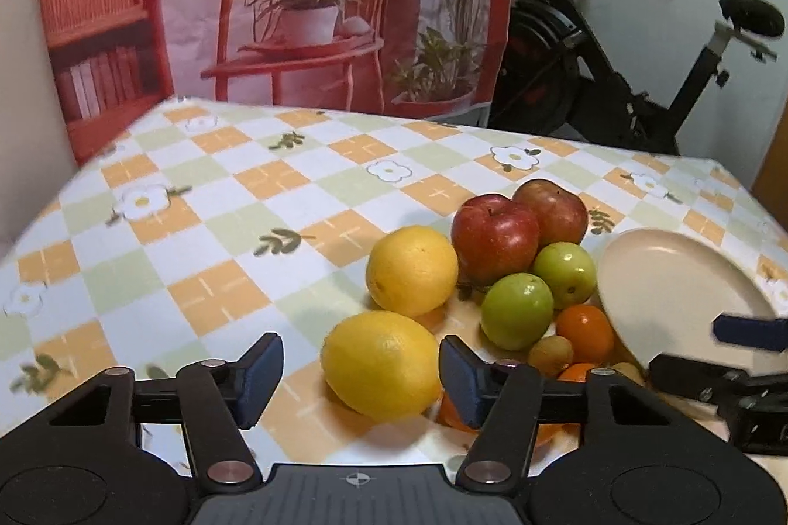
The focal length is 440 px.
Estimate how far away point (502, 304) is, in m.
0.249
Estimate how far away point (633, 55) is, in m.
1.213
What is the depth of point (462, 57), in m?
1.197
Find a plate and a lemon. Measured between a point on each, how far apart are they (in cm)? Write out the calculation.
Plate: pixel (664, 284), depth ≈ 30.6 cm
Lemon: pixel (378, 358), depth ≈ 20.3 cm
Offset in the image plane ≈ 25.2 cm
Depth offset = 30.6 - 20.3 = 10.3 cm
Total distance = √(offset in the image plane² + depth offset²) = √(25.2² + 10.3²) = 27.2 cm
